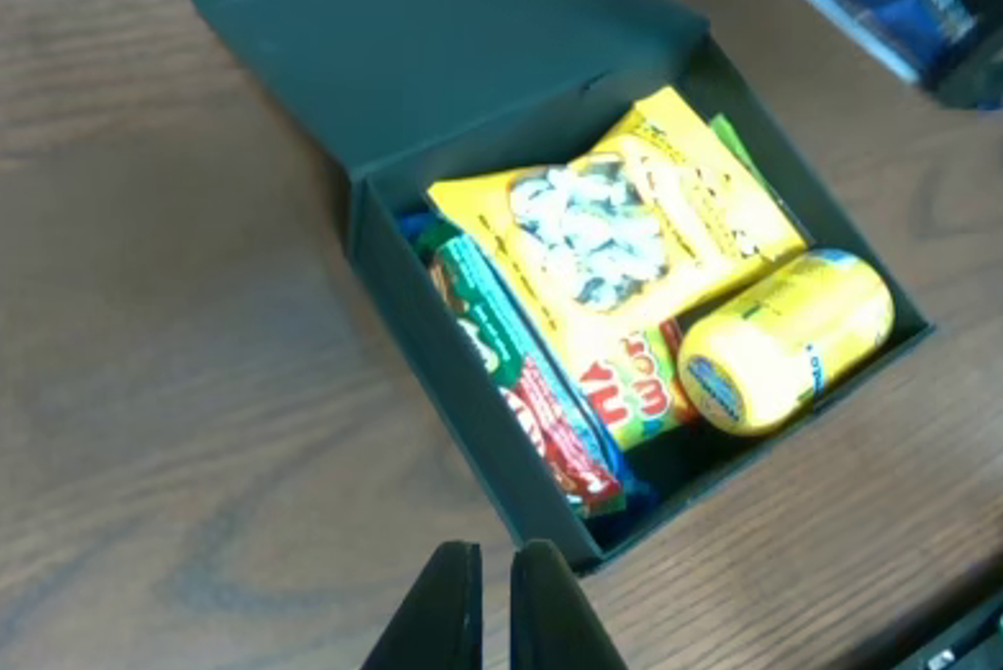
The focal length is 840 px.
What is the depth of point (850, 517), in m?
0.417
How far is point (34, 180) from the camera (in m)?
0.399
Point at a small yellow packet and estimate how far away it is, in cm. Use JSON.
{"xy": [619, 234], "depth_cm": 39.6}
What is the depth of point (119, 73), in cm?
42.8
